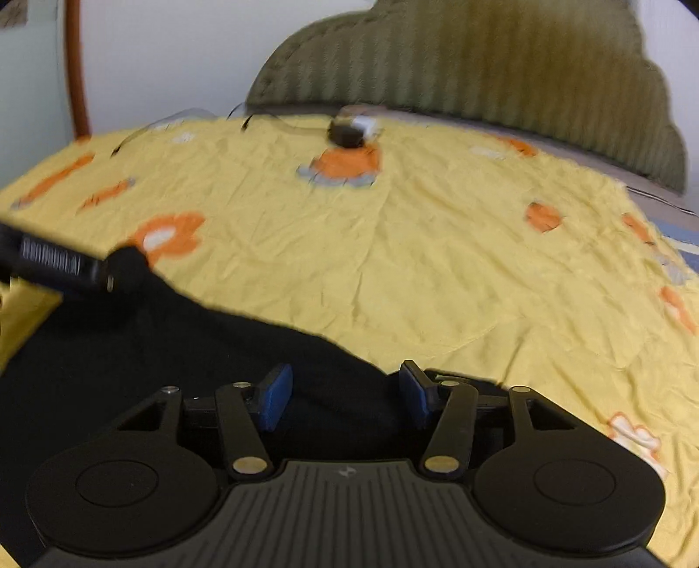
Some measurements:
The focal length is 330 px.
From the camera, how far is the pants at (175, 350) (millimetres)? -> Roughly 154 millimetres.
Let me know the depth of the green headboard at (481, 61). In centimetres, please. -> Depth: 81.0 centimetres.
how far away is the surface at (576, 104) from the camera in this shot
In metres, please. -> Estimated at 0.868 metres.
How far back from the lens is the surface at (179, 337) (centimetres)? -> I'd say 15.9 centimetres.
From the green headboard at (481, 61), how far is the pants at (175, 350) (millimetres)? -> Straight line: 1162 millimetres.
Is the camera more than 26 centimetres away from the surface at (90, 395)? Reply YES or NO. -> NO
